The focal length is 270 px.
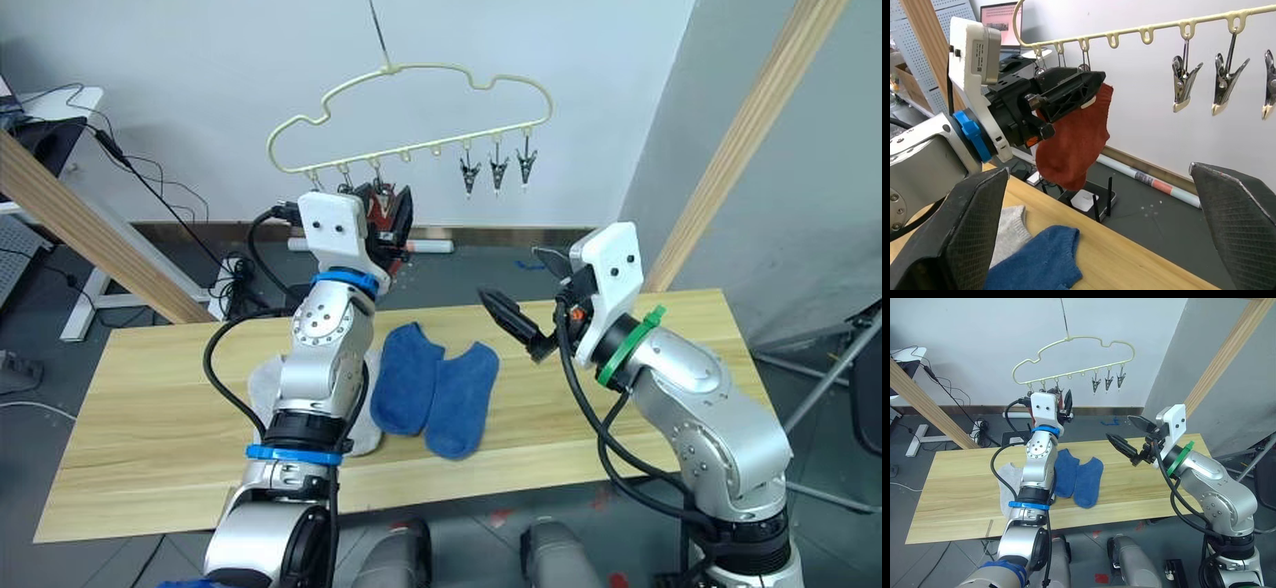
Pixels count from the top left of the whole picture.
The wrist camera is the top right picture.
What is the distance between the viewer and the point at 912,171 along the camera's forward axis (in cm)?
18.8

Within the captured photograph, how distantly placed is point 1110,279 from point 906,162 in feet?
0.827

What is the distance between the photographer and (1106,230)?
374 mm

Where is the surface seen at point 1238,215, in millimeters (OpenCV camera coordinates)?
(45, 20, 76)

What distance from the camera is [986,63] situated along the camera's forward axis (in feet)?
0.626

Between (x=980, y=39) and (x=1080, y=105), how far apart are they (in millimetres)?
110

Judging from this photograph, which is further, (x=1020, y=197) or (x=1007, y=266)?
(x=1020, y=197)

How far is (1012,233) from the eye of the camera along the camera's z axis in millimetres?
379

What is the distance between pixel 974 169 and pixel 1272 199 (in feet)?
0.676

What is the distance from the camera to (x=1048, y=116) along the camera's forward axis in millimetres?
240

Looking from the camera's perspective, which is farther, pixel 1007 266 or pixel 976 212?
pixel 1007 266

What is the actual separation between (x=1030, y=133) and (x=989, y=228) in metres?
0.158

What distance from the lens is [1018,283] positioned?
0.319m

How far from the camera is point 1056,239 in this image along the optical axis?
36.4cm

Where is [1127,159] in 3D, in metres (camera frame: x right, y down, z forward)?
(0.224, 0.076, 1.354)

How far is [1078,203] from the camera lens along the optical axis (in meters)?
1.080

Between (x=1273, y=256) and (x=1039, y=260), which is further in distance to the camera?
(x=1039, y=260)

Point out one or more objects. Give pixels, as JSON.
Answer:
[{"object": "rust red sock", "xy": [1070, 139]}]
